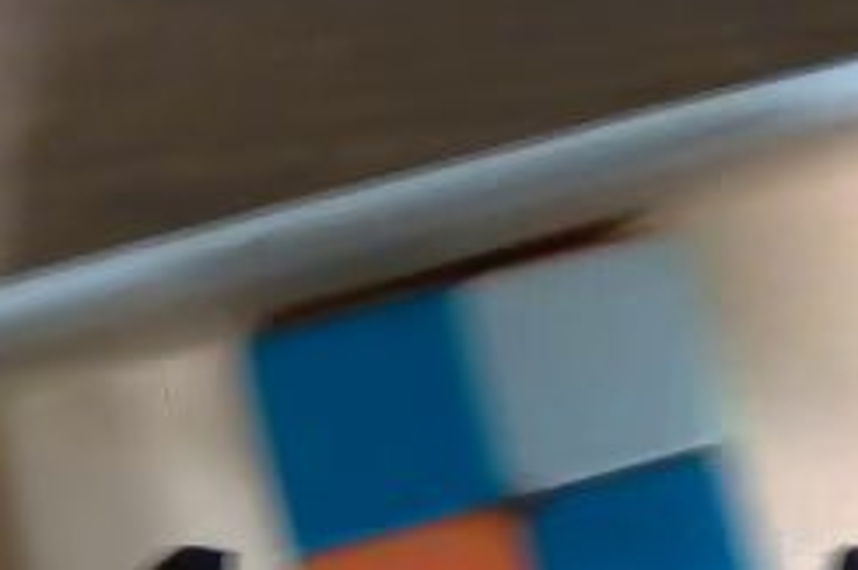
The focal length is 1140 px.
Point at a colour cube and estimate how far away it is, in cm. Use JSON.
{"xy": [492, 403], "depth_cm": 12.4}
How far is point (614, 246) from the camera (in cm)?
12.7
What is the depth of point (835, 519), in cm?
17.4
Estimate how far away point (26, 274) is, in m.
0.17
